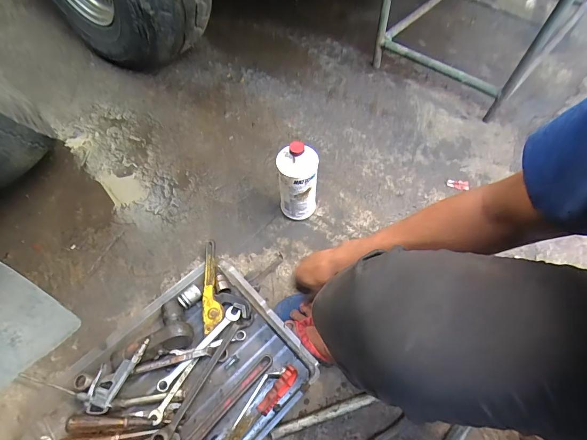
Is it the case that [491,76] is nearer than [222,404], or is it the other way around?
[222,404]

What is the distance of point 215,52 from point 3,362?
105.4 cm

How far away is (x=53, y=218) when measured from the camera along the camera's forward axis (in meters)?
0.830

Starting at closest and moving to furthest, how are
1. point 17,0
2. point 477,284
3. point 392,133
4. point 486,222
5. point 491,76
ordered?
1. point 477,284
2. point 486,222
3. point 392,133
4. point 491,76
5. point 17,0

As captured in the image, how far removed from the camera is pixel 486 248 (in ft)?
1.373

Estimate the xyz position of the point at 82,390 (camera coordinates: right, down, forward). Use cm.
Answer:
(-37.8, 30.6, 60.0)

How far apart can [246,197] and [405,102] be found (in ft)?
1.950

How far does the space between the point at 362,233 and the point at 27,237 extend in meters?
0.795

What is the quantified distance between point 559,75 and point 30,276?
1.601m

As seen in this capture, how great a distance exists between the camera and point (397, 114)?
101.1 cm

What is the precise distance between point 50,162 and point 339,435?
3.232 ft

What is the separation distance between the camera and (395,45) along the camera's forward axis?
41.45 inches

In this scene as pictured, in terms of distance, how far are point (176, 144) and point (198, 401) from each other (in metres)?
0.657

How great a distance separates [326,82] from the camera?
42.85 inches

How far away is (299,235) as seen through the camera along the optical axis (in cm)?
80.4

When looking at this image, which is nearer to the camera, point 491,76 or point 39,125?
point 39,125

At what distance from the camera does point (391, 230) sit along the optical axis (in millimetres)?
486

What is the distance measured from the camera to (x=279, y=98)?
3.436ft

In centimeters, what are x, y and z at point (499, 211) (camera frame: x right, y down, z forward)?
(23.7, -1.0, 38.6)

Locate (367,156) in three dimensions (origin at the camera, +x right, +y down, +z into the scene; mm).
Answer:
(204, -176, 924)

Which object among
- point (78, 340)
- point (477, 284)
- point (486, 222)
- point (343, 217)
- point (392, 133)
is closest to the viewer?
point (477, 284)

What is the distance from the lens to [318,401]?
2.053 ft

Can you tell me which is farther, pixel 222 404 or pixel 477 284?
pixel 222 404
